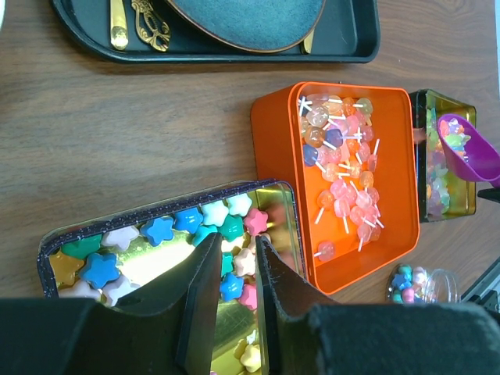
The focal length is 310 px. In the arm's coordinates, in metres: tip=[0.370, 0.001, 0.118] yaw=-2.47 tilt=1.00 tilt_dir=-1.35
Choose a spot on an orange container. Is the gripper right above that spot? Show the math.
Orange container: at (278, 142)
Where the gripper would land: (174, 226)
Offset right in the image ≈ 0.084 m
Offset up in the image ≈ 0.066 m
Image right, in the arm's axes = (cos(yaw), sin(yaw)) = (cos(-2.47), sin(-2.47)) = (-0.783, -0.622)
Image up, in the arm's axes = (-sin(yaw), cos(yaw)) = (0.622, -0.783)
Move = offset right × image right + offset up × image up = 0.084 × (-0.783, -0.622) + 0.066 × (0.622, -0.783) = (-0.025, -0.104) m
Goal = tip + move = (0.370, 0.001) + (-0.025, -0.104) = (0.345, -0.103) m
Distance to move = √((-0.025)² + (-0.104)²) = 0.107 m
Lined up (within 0.02 m)? 0.107 ≥ 0.02, so no
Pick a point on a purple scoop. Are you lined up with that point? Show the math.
Purple scoop: at (481, 167)
Where the gripper would land: (174, 226)
Offset right in the image ≈ 0.403 m
Offset up in the image ≈ 0.062 m
Image right, in the arm's axes = (cos(yaw), sin(yaw)) = (cos(-2.47), sin(-2.47)) = (-0.783, -0.622)
Image up, in the arm's axes = (-sin(yaw), cos(yaw)) = (0.622, -0.783)
Move = offset right × image right + offset up × image up = 0.403 × (-0.783, -0.622) + 0.062 × (0.622, -0.783) = (-0.277, -0.299) m
Goal = tip + move = (0.370, 0.001) + (-0.277, -0.299) = (0.093, -0.298) m
Distance to move = √((-0.277)² + (-0.299)²) = 0.408 m
Lined up (within 0.02 m)? 0.408 ≥ 0.02, so no
